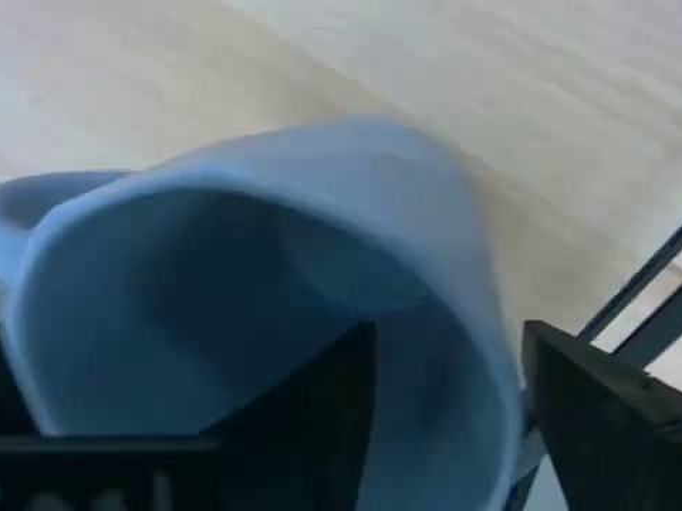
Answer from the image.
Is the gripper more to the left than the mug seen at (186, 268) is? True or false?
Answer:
false
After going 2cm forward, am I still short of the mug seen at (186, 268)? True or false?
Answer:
false
